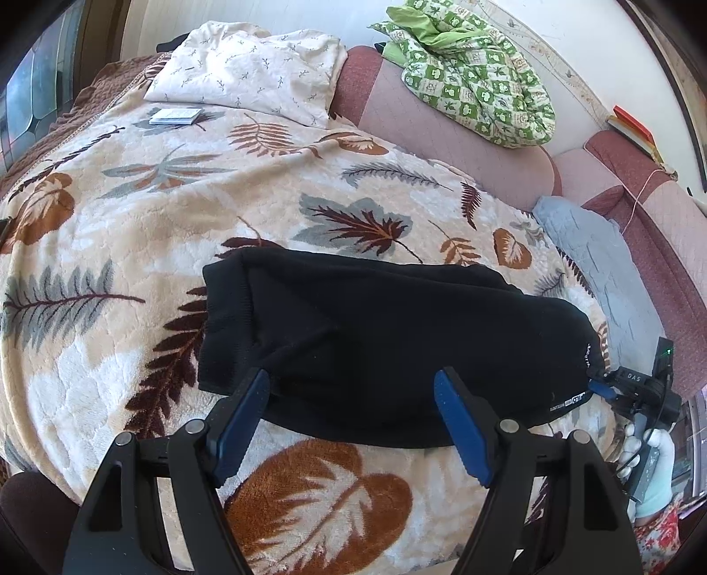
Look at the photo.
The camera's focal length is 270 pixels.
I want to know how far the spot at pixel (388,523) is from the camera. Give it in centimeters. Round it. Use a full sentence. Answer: The distance from the camera to the spot at pixel (388,523) is 14 centimeters.
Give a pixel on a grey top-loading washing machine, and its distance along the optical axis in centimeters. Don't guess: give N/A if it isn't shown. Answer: N/A
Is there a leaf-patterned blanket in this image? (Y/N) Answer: Y
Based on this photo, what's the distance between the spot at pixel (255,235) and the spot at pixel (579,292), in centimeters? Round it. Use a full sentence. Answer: The direct distance between the spot at pixel (255,235) and the spot at pixel (579,292) works out to 59 centimeters.
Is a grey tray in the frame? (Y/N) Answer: N
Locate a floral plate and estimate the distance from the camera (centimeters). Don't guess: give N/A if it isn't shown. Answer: N/A
